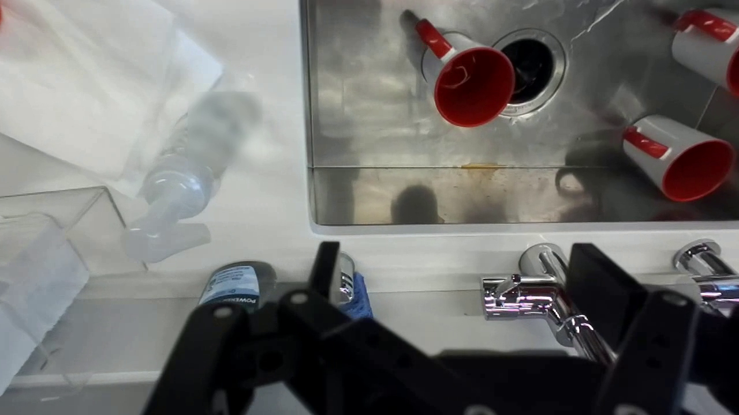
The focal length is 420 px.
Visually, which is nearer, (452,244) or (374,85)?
(452,244)

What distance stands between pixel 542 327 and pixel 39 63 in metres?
0.551

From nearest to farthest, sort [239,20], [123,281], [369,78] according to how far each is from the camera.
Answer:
[239,20] < [123,281] < [369,78]

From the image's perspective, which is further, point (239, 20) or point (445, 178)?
point (445, 178)

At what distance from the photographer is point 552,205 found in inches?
22.01

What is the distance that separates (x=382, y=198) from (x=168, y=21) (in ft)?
1.036

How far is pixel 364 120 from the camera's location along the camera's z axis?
586 millimetres

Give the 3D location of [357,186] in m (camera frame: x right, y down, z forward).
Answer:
(-0.021, -0.031, 0.583)

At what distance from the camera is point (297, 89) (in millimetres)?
381

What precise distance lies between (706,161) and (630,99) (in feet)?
0.411

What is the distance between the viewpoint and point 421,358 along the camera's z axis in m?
0.086

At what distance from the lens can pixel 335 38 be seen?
52.2 cm

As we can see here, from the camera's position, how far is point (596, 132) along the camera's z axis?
62.3cm

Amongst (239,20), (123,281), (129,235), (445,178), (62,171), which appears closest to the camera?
(129,235)

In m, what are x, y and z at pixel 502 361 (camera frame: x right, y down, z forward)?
(0.029, 0.034, 0.094)

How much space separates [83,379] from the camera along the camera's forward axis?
1.467ft

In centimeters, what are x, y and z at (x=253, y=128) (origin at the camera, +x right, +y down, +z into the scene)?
(-11.1, -7.6, 39.7)

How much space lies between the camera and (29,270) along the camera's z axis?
1.301ft

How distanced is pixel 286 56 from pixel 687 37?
0.496m

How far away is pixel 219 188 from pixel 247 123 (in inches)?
3.17

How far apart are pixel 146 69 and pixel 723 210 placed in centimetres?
69.4

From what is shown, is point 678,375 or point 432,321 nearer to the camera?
point 678,375

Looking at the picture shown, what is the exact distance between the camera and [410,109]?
583 mm
